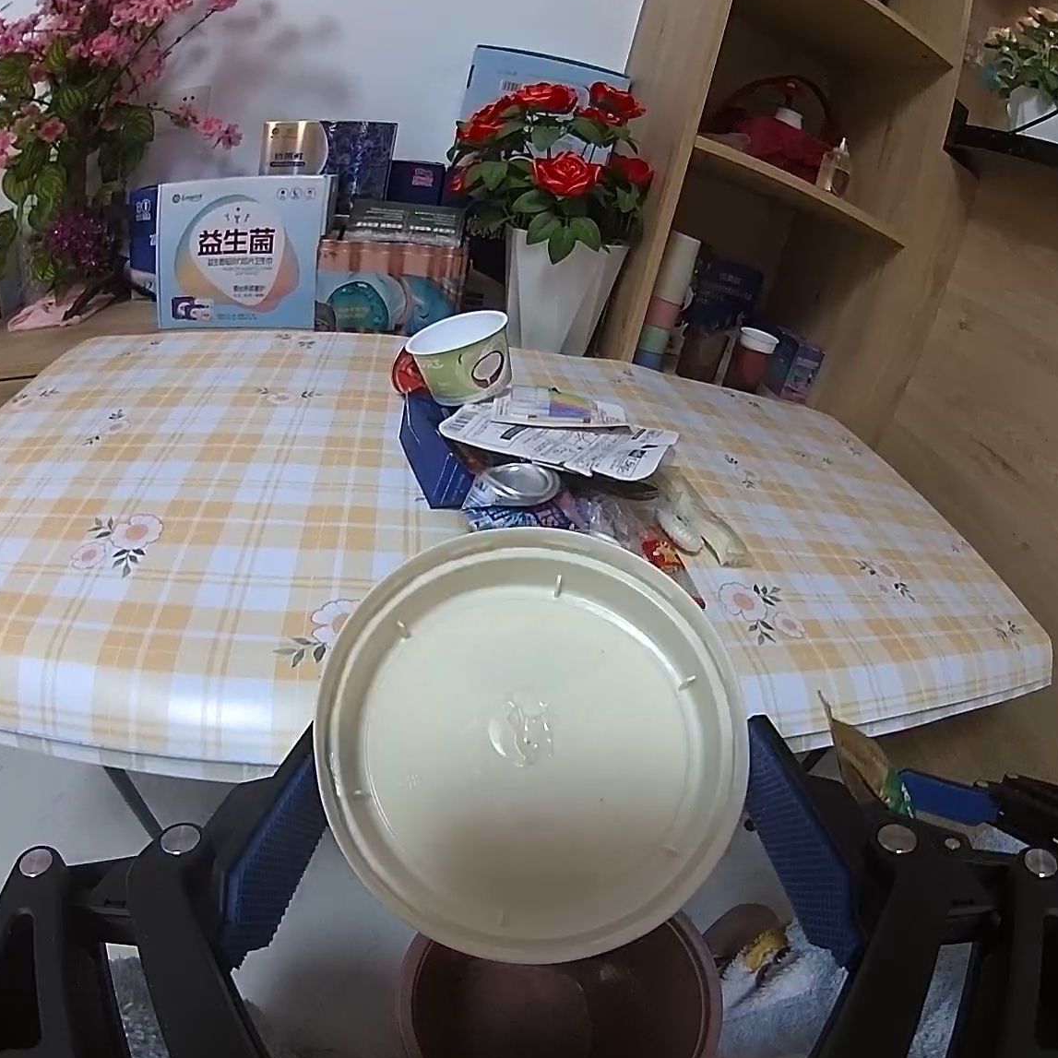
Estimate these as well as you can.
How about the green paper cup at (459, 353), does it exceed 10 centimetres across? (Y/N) N.
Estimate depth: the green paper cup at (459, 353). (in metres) 0.409
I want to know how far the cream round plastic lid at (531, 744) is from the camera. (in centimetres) 10.5
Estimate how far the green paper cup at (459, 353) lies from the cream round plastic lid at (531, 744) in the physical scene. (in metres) 0.366
